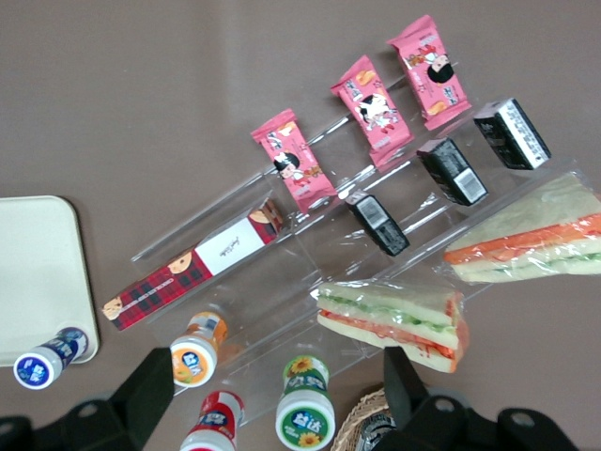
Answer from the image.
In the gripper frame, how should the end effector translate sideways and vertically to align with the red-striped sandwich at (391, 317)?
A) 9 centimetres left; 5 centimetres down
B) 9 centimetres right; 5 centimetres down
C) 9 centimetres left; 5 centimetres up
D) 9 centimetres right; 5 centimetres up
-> B)
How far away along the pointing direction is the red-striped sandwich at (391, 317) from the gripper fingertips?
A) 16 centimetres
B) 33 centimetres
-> A)
